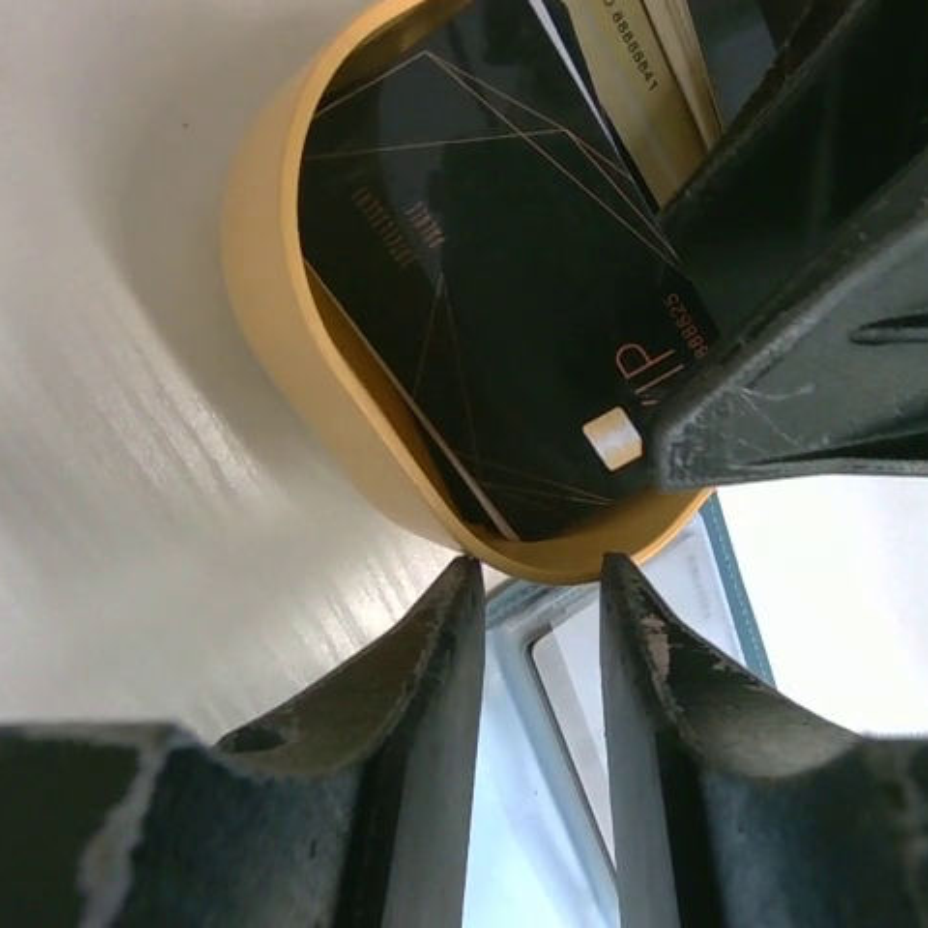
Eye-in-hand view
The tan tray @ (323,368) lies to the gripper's left.
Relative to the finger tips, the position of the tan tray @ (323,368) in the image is higher.
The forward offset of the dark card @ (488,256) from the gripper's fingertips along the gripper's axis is 4 cm.
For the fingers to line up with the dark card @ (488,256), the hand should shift 1 cm to the left.
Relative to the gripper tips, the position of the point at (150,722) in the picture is lower.
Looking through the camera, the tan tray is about 12 cm away.
